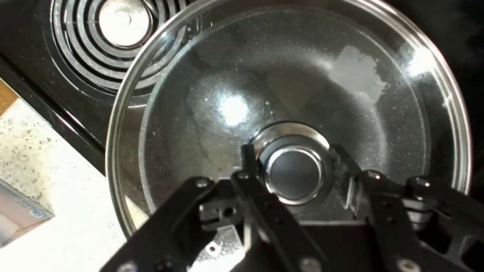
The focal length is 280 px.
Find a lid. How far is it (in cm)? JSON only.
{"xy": [316, 90], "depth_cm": 23.4}
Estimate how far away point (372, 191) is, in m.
0.109
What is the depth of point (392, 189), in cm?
11.9
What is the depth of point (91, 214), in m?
0.375
